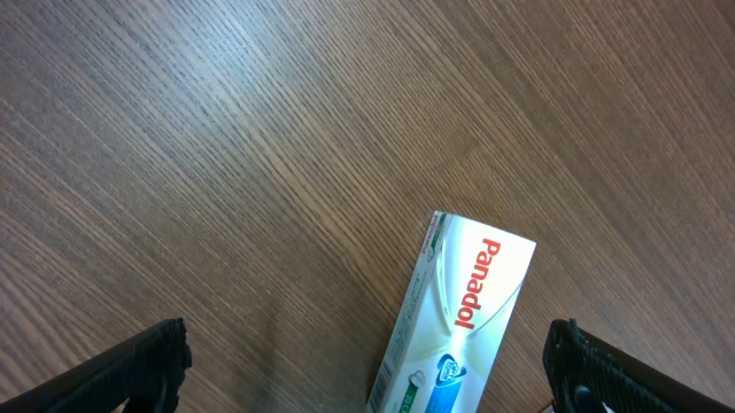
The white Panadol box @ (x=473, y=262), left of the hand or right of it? right
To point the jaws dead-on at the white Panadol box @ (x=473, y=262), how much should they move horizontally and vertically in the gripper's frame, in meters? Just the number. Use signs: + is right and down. 0.054, 0.036
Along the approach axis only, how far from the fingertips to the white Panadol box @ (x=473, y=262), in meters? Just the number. 0.088
